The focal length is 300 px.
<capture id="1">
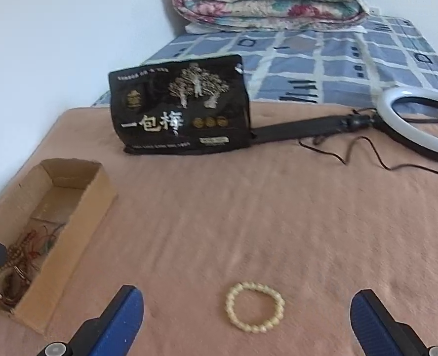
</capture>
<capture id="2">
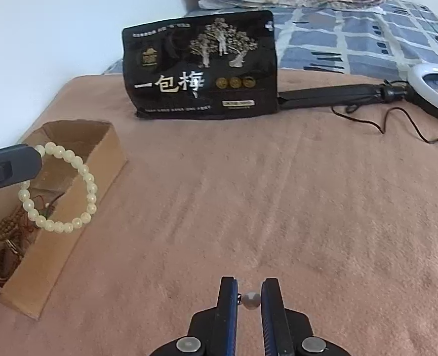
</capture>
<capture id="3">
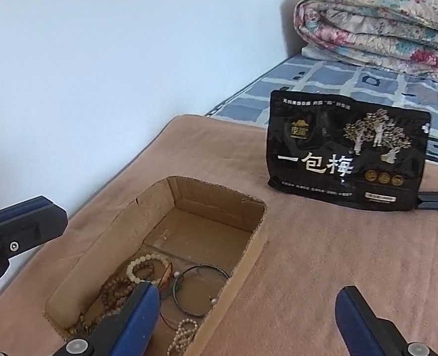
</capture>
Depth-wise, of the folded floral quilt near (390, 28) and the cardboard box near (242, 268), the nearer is the cardboard box.
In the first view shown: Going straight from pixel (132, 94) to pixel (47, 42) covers 0.385 m.
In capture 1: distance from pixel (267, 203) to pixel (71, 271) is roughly 0.283 m
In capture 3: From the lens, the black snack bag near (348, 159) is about 0.407 m away.
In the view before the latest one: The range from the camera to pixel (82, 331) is 0.245 m.
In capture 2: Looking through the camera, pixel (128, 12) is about 0.805 m away.
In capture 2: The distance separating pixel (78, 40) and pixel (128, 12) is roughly 0.223 m.
